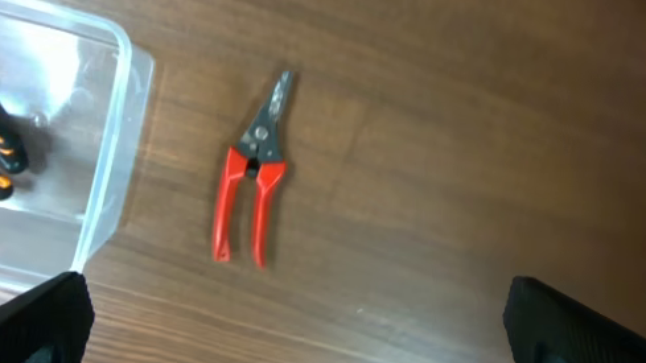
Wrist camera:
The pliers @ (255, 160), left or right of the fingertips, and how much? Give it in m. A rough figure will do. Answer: Approximately 0.04 m to the left.
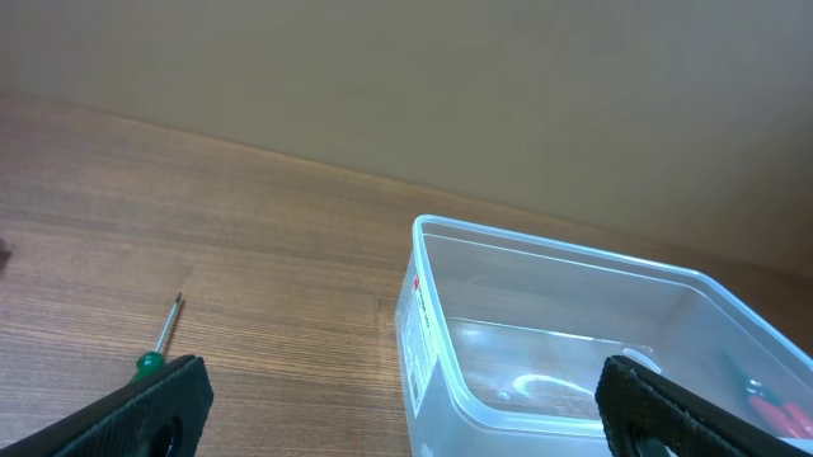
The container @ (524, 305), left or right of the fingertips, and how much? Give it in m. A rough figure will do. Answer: Approximately 0.11 m to the right.
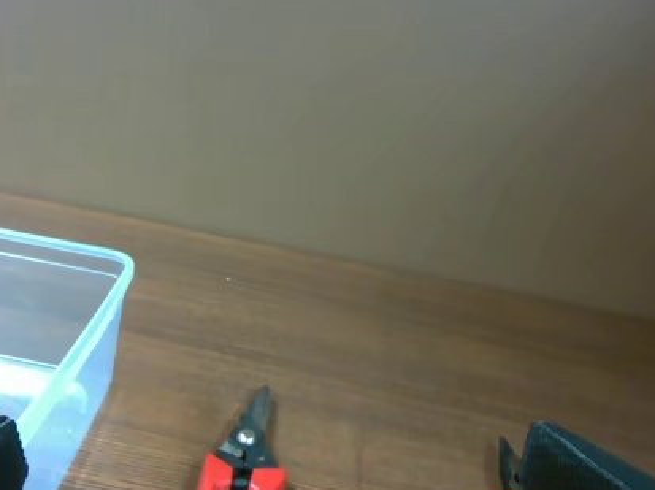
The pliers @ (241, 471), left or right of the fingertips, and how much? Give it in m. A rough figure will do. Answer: Approximately 0.02 m to the left.
